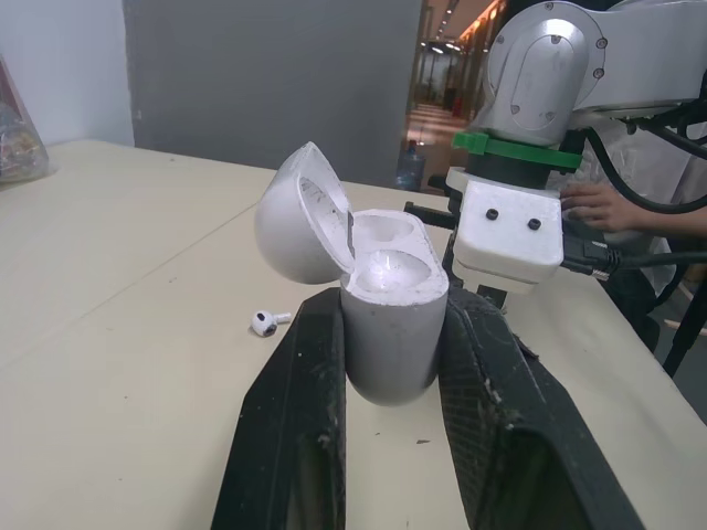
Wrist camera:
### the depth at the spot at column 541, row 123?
It's roughly 220 millimetres from the lens.

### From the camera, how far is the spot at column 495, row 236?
About 191 millimetres.

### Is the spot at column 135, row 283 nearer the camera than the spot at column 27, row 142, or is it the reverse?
The spot at column 135, row 283, it seems.

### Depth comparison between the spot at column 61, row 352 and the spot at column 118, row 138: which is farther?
The farther one is the spot at column 118, row 138.

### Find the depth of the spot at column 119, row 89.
I'd estimate 767 millimetres.

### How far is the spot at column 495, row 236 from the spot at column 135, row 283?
Approximately 262 millimetres.

